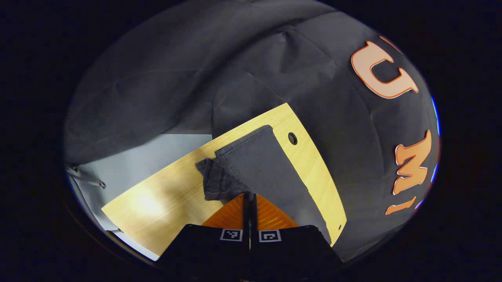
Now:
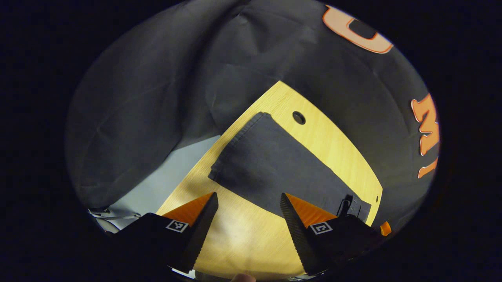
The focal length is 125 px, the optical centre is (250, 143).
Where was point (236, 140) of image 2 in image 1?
[244, 137]
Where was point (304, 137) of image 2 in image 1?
[292, 155]
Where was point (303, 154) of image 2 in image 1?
[287, 166]
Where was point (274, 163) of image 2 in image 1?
[265, 164]
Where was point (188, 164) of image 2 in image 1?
[172, 151]
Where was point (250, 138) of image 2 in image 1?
[253, 139]
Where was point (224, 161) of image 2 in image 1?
[230, 150]
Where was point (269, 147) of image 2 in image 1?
[264, 151]
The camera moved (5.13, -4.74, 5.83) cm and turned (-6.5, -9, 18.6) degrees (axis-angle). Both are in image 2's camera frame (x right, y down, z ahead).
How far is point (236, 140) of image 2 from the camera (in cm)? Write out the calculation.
Same point in image 1: (244, 137)
Lens distortion: small
Without the rotation = (244, 137) rotated by (6.5, 9, -18.6) degrees = (259, 122)
Parallax in x = 259 - 236 = 23 px
Pixels from centre = 259 - 250 = 9 px
Depth = (focal length * move right - pixels from centre * move ahead) / parallax = (125 * 5.13 - 9 * 5.83) / 23 = (641.25 - 52.47) / 23 = 588.78 / 23 = 25.6 cm
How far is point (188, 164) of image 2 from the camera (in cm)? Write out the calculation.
Same point in image 1: (172, 151)
Lens distortion: too large to triangulate
Estimated depth ~ 95.5 cm
